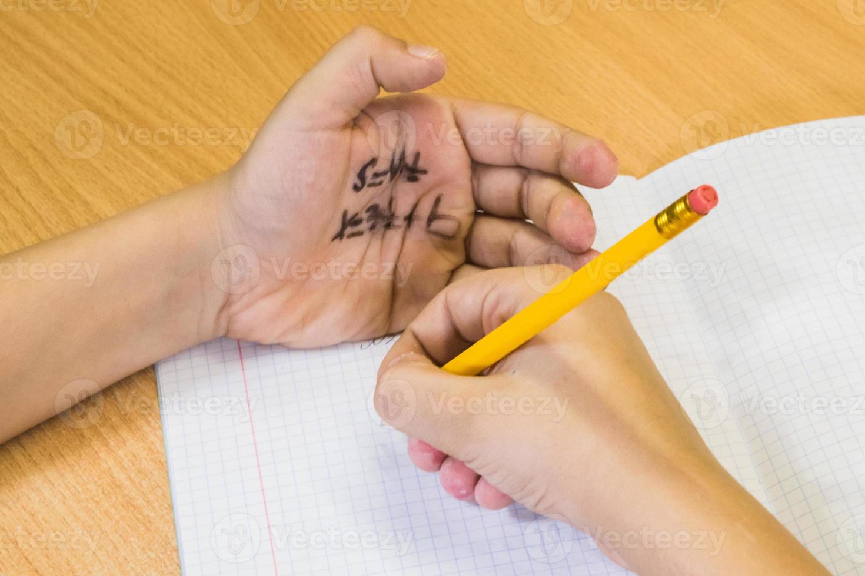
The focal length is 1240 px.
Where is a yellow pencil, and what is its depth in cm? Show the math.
Location: (583, 283)
Edge pixels: (448, 371), (715, 193)
Apparent span = √((715 − 448)² + (371 − 193)²) = 321 px
Real span ≈ 10.2 cm
Depth = focal length × real span ÷ apparent span = 1240 × 10.2 ÷ 321 = 39.4 cm
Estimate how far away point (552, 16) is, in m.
0.58
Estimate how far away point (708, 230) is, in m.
0.53
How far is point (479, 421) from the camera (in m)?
0.43
